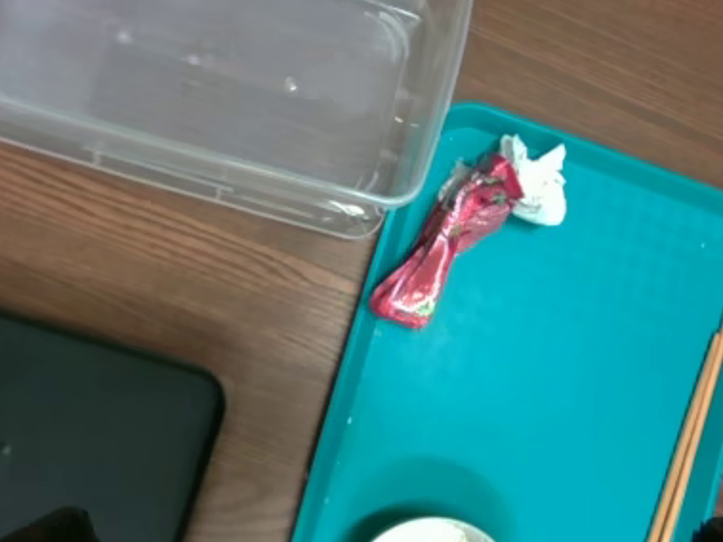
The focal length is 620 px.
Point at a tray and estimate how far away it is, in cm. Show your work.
Location: (502, 424)
Edge pixels: (342, 367), (721, 462)
Span in pixels = √((721 - 342)² + (462 - 367)²) = 391 px
Physical span ≈ 30.3 cm
Depth = focal length · physical span / span in pixels = 620 · 30.3 / 391 = 48.0 cm
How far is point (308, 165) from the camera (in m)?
0.450
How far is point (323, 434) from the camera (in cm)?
43.6
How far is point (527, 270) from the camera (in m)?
0.471
